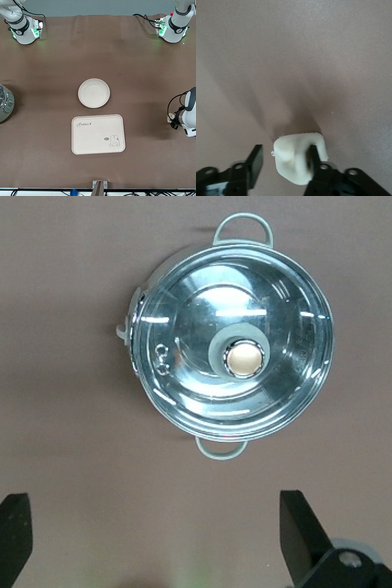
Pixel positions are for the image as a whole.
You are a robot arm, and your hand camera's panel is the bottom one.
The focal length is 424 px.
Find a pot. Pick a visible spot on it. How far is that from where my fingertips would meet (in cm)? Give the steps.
Where the fingertips would meet: pixel (156, 498), depth ~ 16.4 cm
Pot: pixel (233, 351), depth ~ 45.4 cm
Ahead = object depth - fingertip depth = 45.4 - 16.4 = 29.0 cm
Right of the fingertips ~ 6.3 cm
Down from the fingertips ~ -5.3 cm
Total distance = sqrt(ahead**2 + right**2 + down**2) = sqrt(29.0**2 + 6.3**2 + (-5.3)**2) = 30.1 cm
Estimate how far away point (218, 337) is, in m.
0.47
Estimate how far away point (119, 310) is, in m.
0.62
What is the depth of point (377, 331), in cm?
65.1
